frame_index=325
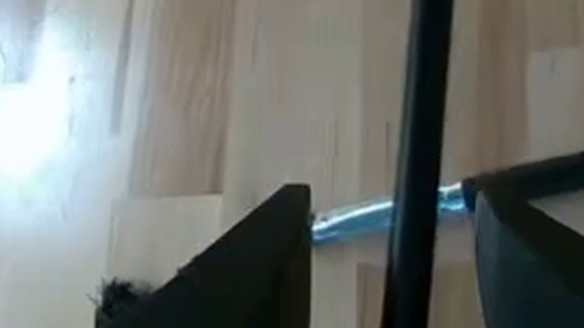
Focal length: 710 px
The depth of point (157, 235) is 21.1 centimeters.
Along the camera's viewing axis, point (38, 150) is 24.9 centimeters out.
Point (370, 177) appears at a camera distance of 17.5 centimeters.
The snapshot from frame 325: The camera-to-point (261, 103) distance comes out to 19.8 centimeters.
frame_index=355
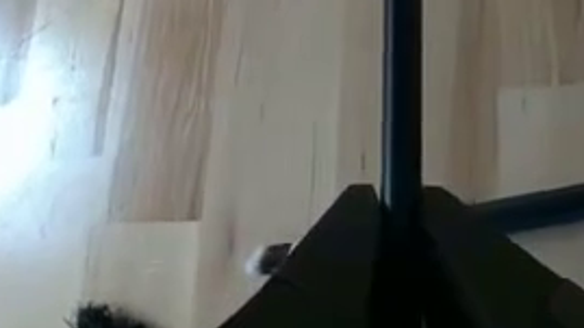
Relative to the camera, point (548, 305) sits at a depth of 6.9 centimeters.
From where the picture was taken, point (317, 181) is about 18.6 centimeters away.
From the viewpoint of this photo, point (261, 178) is 19.6 centimeters away.
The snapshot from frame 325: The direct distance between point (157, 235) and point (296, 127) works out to 5.5 centimeters.
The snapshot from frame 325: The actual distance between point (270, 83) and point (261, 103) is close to 0.6 centimeters.
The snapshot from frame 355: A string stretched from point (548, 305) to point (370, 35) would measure 12.7 centimeters.
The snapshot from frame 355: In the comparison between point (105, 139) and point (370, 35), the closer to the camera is point (370, 35).
